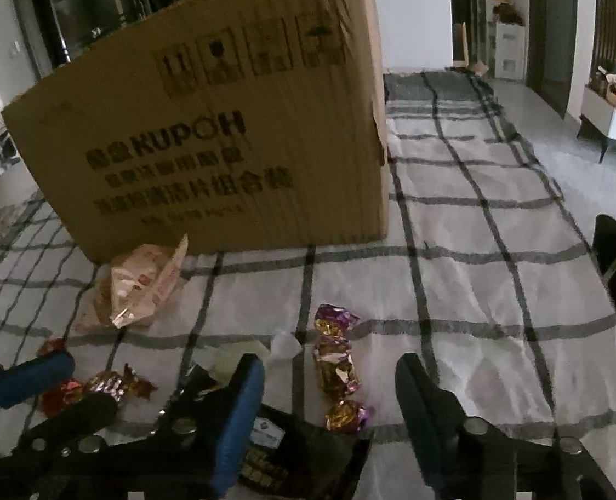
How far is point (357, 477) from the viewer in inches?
3.84

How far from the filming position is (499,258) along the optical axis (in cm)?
16.7

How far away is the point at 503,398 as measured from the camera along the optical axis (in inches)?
4.43

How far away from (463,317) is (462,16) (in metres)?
3.831

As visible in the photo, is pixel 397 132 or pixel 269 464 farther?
pixel 397 132

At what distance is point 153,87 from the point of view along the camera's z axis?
0.432 feet

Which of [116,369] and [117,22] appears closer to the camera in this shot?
[116,369]

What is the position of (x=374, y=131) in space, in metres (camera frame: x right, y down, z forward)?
(0.029, -0.053, 0.143)

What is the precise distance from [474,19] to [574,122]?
1.794 metres

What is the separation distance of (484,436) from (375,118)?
12.8 cm

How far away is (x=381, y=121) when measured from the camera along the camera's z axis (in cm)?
14.4

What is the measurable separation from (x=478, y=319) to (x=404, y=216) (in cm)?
8.7

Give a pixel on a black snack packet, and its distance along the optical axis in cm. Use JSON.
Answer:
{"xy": [308, 463], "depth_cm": 10.5}

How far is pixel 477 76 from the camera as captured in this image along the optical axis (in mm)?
384

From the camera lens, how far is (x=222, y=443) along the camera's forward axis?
70mm

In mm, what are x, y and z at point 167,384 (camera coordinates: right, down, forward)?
(-72, 66, 150)

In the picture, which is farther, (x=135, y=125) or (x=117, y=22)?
(x=117, y=22)

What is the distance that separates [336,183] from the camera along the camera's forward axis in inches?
6.53
